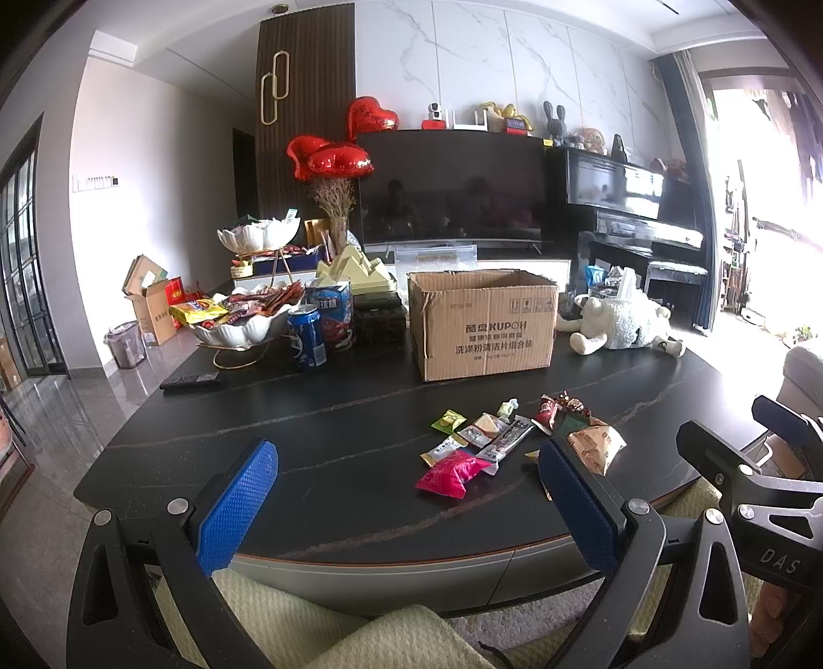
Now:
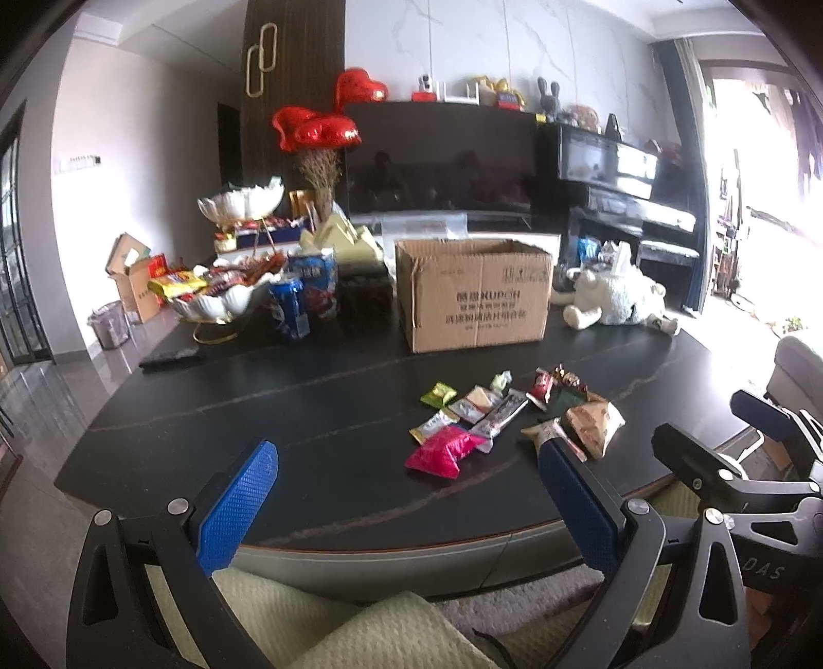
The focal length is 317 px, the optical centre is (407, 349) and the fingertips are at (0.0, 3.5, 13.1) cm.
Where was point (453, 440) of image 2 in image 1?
[461, 463]
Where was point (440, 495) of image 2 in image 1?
[447, 515]
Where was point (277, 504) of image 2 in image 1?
[294, 521]
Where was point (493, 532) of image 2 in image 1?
[498, 548]
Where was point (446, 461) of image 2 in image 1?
[453, 483]
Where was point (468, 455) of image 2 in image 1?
[474, 477]
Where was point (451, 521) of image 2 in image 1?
[458, 537]
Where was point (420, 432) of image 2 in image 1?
[430, 456]
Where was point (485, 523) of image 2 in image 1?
[491, 540]
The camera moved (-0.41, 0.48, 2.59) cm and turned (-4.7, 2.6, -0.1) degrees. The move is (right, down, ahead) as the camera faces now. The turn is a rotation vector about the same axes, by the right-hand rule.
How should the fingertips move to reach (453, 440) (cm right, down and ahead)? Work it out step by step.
In image 1: (461, 463)
Lens distortion: small
With the camera's turn undone = (461, 463) rotated by (4.7, -2.6, 0.1) degrees = (445, 434)
Parallax in x = 445 - 453 = -8 px, too small to triangulate
Depth: about 29.5 cm
Right of the camera: about 4.5 cm
Down from the camera: about 8.7 cm
From the fingertips = (right, down, depth) - fingertips = (4.5, 8.7, 29.5) - (0.0, 3.5, 13.1) = (4.5, 5.2, 16.4) cm
Would the fingertips close on that exact spot? no
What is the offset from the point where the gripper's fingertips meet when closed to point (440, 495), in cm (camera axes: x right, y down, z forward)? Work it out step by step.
In image 1: (447, 515)
Lens distortion: too large to triangulate
Depth: about 27.9 cm
Right of the camera: about 3.1 cm
Down from the camera: about 13.9 cm
From the fingertips = (right, down, depth) - fingertips = (3.1, 13.9, 27.9) - (0.0, 3.5, 13.1) = (3.1, 10.4, 14.8) cm
Would the fingertips close on that exact spot? no
